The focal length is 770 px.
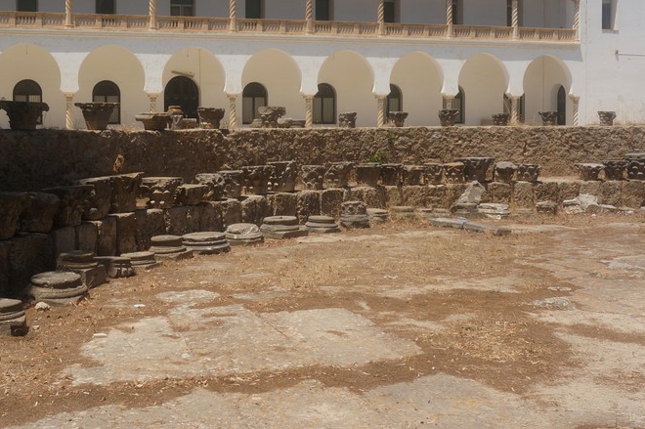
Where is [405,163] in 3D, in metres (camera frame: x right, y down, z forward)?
(2.22, -1.40, 21.19)

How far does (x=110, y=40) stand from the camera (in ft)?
82.4

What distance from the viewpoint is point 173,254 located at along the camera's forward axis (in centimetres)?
1331

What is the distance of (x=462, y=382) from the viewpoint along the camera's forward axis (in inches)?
280

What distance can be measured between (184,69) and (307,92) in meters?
4.62

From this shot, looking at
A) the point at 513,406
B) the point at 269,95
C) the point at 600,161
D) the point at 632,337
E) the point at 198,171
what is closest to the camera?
the point at 513,406

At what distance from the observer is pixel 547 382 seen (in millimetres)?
7180

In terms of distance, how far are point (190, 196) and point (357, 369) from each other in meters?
8.38

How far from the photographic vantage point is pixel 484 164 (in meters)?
20.9

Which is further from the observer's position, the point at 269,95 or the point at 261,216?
the point at 269,95

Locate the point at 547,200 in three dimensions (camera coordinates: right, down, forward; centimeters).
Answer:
(589, -40, 2103)

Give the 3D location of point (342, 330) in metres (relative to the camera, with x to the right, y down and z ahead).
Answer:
(0.21, 1.28, 8.77)

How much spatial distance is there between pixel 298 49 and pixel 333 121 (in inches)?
177

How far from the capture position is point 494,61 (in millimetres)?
32818

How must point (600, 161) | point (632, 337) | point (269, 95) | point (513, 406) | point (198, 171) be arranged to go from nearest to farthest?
point (513, 406) < point (632, 337) < point (198, 171) < point (600, 161) < point (269, 95)

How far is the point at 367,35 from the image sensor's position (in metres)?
28.4

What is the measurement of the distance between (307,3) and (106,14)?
23.9 feet

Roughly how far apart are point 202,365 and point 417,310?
3.37 meters

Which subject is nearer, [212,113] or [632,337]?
[632,337]

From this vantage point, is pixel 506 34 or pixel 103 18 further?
pixel 506 34

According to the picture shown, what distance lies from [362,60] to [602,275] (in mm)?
18685

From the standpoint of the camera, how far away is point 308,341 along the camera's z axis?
8310 mm

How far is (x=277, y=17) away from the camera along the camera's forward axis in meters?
29.6
